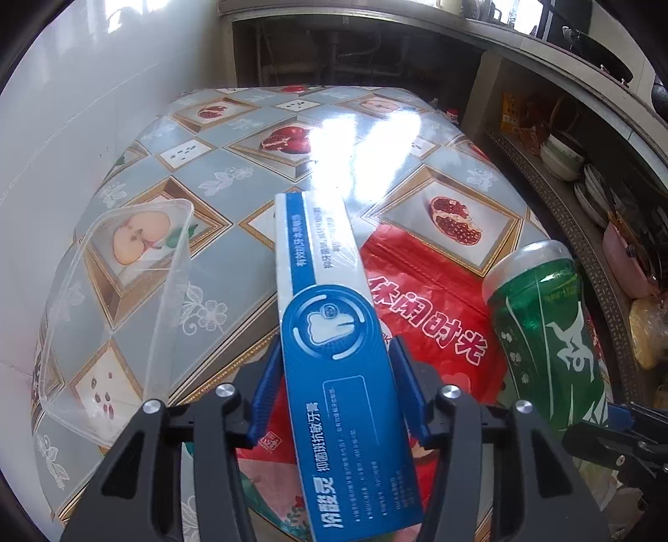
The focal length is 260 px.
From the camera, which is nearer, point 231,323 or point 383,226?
point 231,323

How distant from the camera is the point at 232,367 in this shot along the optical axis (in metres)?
0.139

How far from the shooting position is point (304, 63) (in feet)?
3.285

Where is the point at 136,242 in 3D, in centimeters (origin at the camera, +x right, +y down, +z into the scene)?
(-17.9, -3.6, 18.2)

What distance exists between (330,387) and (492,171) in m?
0.336

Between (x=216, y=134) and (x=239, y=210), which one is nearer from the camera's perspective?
(x=239, y=210)

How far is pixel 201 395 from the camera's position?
128 millimetres

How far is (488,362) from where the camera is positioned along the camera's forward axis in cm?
14.3

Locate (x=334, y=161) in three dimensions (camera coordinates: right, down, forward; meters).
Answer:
(0.001, -0.128, 0.254)

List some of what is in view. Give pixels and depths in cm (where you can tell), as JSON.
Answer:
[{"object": "clear tub", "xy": [121, 309]}, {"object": "tabletop", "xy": [234, 159], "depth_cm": 25.2}, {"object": "blue box", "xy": [334, 334], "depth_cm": 11.0}, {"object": "red bag", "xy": [434, 317], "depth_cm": 15.9}]

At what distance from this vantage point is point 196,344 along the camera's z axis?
14.4cm

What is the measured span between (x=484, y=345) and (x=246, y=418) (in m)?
0.152

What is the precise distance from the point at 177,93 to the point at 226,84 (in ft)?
1.497

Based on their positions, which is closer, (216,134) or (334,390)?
(334,390)

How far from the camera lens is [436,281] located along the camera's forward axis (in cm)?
17.3

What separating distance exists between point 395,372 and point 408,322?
0.060 metres

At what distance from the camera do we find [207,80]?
1.839ft

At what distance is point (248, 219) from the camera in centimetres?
20.2
